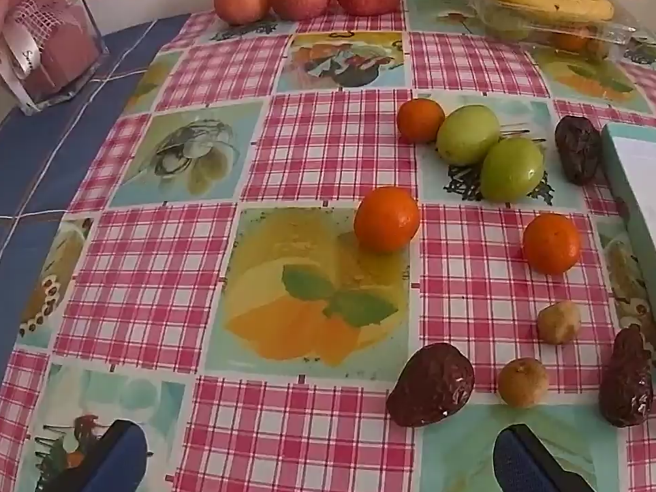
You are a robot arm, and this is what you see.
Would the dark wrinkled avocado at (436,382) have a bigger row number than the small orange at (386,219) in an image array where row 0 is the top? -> yes
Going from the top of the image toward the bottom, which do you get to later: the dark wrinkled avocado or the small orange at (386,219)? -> the dark wrinkled avocado
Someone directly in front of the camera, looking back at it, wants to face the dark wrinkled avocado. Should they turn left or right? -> left
